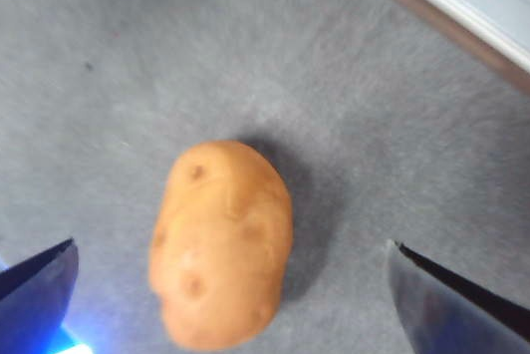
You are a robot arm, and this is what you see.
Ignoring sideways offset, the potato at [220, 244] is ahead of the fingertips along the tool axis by 4 cm.
